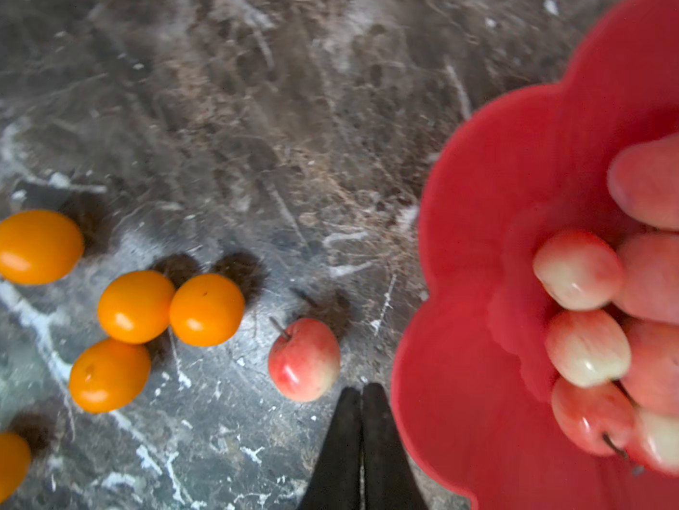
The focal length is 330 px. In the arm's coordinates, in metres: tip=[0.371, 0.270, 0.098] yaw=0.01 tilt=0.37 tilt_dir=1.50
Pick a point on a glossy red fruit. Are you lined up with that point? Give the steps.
Glossy red fruit: pixel (675, 380)
Going straight down, the gripper lands at: (357, 301)
Offset right in the picture ≈ 0.143 m
Offset up in the picture ≈ -0.021 m
Picture right, in the arm's axes = (cos(yaw), sin(yaw)) = (cos(0.01), sin(0.01)) = (1.000, 0.010)
Picture up, in the arm's axes = (-sin(yaw), cos(yaw)) = (-0.010, 1.000)
Move = offset right * picture right + offset up * picture up = 0.143 * (1.000, 0.010) + (-0.021) * (-0.010, 1.000) = (0.143, -0.020) m
Goal = tip + move = (0.371, 0.270) + (0.143, -0.020) = (0.514, 0.250) m
Distance to move = sqrt(0.143^2 + (-0.020)^2) = 0.144 m
Lined up (within 0.02 m)? 0.144 >= 0.02, so no
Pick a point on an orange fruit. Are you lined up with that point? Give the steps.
Orange fruit: pixel (35, 247)
Going straight down, the gripper lands at: (357, 301)
Offset right in the picture ≈ -0.148 m
Offset up in the picture ≈ 0.032 m
Picture right, in the arm's axes = (cos(yaw), sin(yaw)) = (cos(0.01), sin(0.01)) = (1.000, 0.010)
Picture up, in the arm's axes = (-sin(yaw), cos(yaw)) = (-0.010, 1.000)
Move = offset right * picture right + offset up * picture up = -0.148 * (1.000, 0.010) + 0.032 * (-0.010, 1.000) = (-0.148, 0.031) m
Goal = tip + move = (0.371, 0.270) + (-0.148, 0.031) = (0.223, 0.301) m
Distance to move = sqrt((-0.148)^2 + 0.031^2) = 0.151 m
Lined up (within 0.02 m)? 0.151 >= 0.02, so no
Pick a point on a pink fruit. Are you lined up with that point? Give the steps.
Pink fruit: pixel (672, 179)
Going straight down, the gripper lands at: (357, 301)
Offset right in the picture ≈ 0.132 m
Offset up in the picture ≈ 0.063 m
Picture right, in the arm's axes = (cos(yaw), sin(yaw)) = (cos(0.01), sin(0.01)) = (1.000, 0.010)
Picture up, in the arm's axes = (-sin(yaw), cos(yaw)) = (-0.010, 1.000)
Move = offset right * picture right + offset up * picture up = 0.132 * (1.000, 0.010) + 0.063 * (-0.010, 1.000) = (0.131, 0.064) m
Goal = tip + move = (0.371, 0.270) + (0.131, 0.064) = (0.502, 0.334) m
Distance to move = sqrt(0.131^2 + 0.064^2) = 0.146 m
Lined up (within 0.02 m)? 0.146 >= 0.02, so no
